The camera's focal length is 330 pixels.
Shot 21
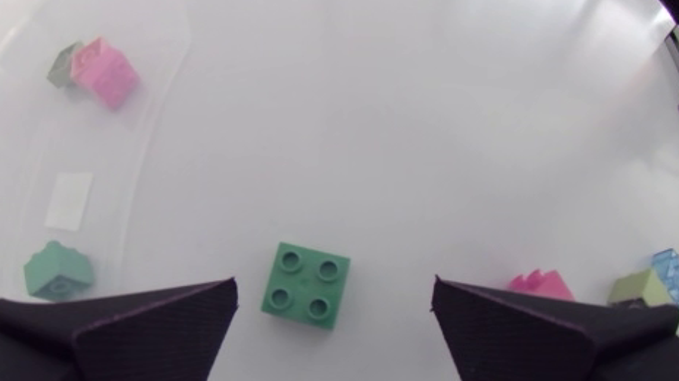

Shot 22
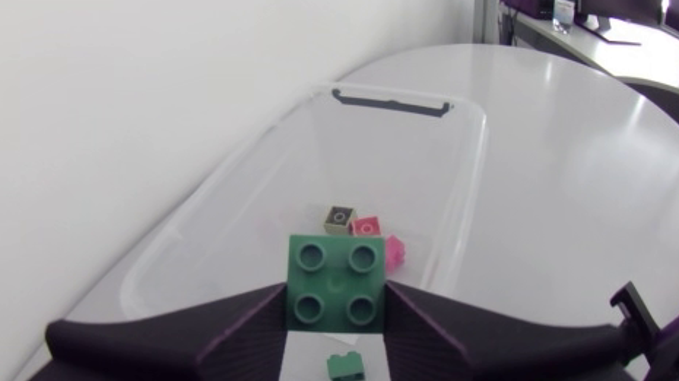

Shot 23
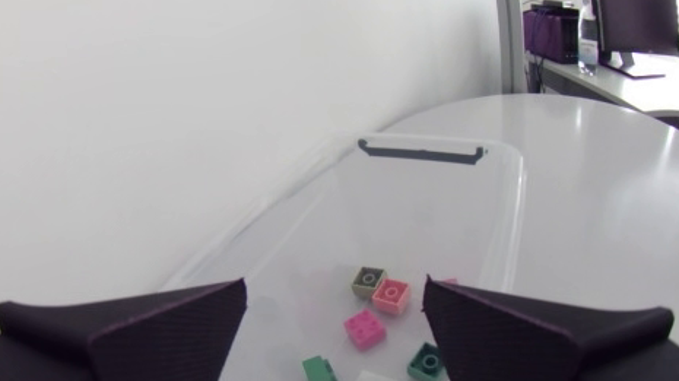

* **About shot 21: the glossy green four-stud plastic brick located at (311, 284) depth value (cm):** 13.3
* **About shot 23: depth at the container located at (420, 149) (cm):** 29.4
